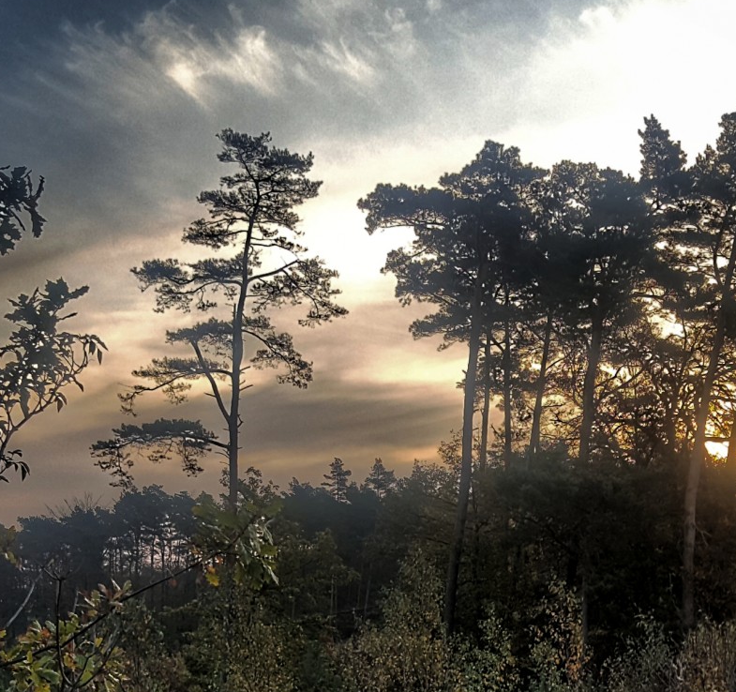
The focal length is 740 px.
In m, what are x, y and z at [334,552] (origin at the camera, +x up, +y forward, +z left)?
(-8.62, 30.34, 1.40)

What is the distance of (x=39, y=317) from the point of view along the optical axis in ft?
10.8

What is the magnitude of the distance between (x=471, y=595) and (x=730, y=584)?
22.7 feet

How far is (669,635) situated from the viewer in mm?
14825

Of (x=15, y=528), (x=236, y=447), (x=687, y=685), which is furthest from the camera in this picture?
(x=236, y=447)

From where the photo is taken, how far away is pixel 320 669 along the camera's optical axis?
78.6 feet

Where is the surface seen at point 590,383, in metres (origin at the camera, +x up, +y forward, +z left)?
(-1.15, 22.63, -6.82)

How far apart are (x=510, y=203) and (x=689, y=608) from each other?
1177 centimetres

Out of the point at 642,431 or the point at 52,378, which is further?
the point at 642,431

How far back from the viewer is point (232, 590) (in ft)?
49.5

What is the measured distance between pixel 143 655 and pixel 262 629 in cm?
377

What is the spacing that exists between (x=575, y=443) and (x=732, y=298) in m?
9.37

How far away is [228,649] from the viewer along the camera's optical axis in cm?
1441

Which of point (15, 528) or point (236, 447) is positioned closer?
point (15, 528)

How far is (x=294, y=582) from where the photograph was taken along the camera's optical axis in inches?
992

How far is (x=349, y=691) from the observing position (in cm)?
1371

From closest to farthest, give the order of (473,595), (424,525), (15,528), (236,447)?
(15,528) → (236,447) → (473,595) → (424,525)

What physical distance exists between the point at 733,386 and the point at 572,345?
5.31 m

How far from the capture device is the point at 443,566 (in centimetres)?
2298

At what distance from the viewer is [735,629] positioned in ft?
44.5

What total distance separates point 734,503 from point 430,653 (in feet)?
38.9

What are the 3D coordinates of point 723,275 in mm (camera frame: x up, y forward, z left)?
(1869, 19848, -9485)

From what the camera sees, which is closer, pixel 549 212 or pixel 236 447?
pixel 236 447
